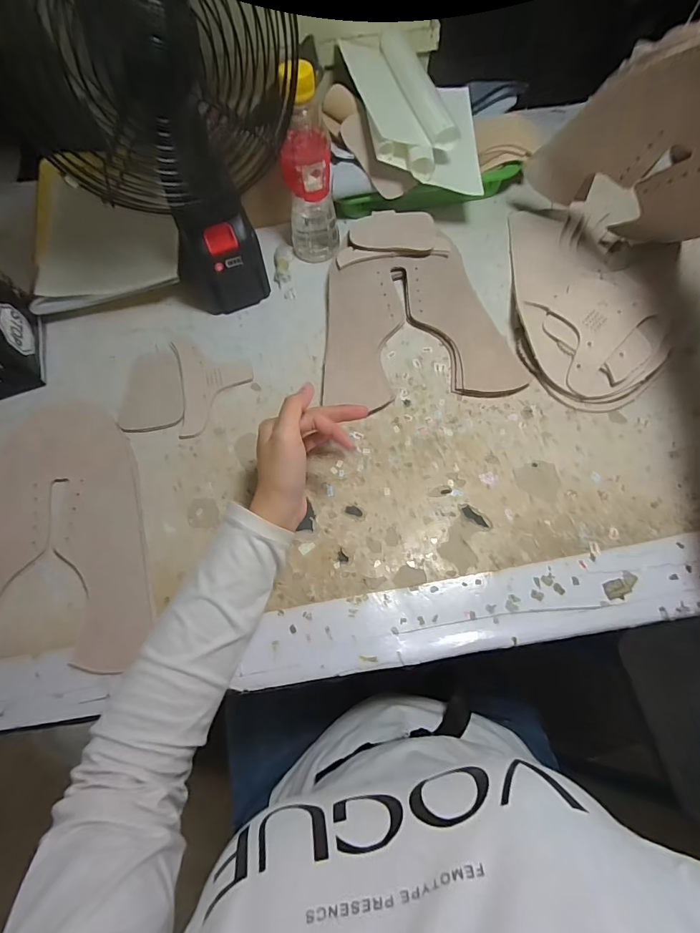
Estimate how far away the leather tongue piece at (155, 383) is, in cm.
47.3
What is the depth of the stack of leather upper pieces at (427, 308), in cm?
48.8
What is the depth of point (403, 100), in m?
0.485
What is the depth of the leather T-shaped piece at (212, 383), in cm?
47.6
